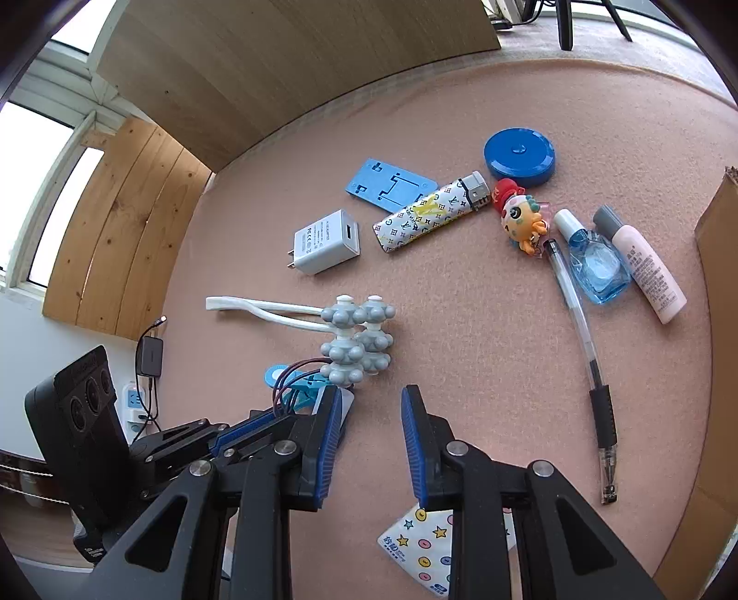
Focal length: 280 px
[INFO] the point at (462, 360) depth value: 6 inches
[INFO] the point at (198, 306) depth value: 13 inches
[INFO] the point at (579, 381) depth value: 4 inches
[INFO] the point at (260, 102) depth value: 12 inches
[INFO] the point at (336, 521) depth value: 6 inches
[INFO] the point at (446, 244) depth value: 7 inches
